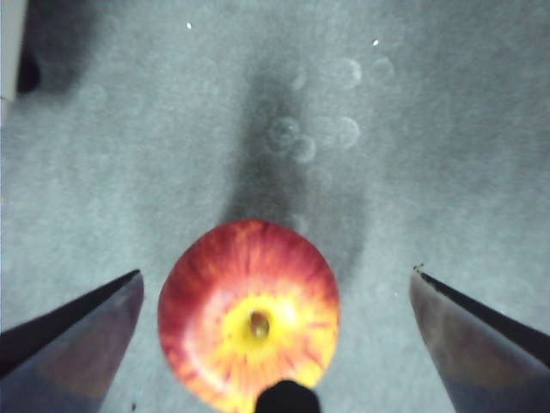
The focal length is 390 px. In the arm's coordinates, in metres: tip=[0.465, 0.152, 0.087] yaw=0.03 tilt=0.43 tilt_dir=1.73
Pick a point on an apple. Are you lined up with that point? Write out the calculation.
Apple: pixel (249, 312)
Where the gripper would land: (282, 277)
Offset right in the image ≈ -0.012 m
Offset up in the image ≈ -0.013 m
Image right, in the arm's axes = (cos(yaw), sin(yaw)) = (cos(0.03), sin(0.03)) = (1.000, 0.030)
Image up, in the arm's axes = (-sin(yaw), cos(yaw)) = (-0.030, 1.000)
Move = offset right · image right + offset up · image up = -0.012 · (1.000, 0.030) + (-0.013) · (-0.030, 1.000) = (-0.012, -0.013) m
Target = tip + move = (0.465, 0.152) + (-0.012, -0.013) = (0.453, 0.139) m
Distance to move = √((-0.012)² + (-0.013)²) = 0.018 m
Lined up (within 0.02 m)? 0.018 < 0.02, so yes
